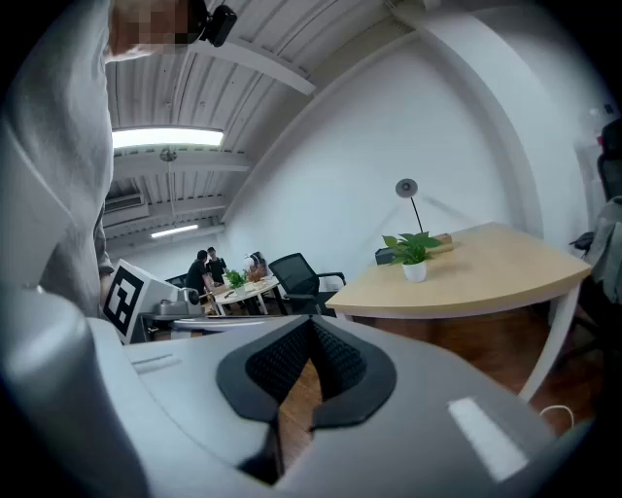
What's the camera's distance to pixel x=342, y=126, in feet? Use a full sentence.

Measured from the camera, pixel x=342, y=126 is 4.1ft away.

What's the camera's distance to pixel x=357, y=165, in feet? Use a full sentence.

Measured from the camera, pixel x=357, y=165 is 4.2ft away.

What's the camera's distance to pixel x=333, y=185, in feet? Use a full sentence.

Measured from the camera, pixel x=333, y=185 is 5.0ft away.

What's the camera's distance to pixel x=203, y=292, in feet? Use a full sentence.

Measured from the camera, pixel x=203, y=292 is 7.0ft away.

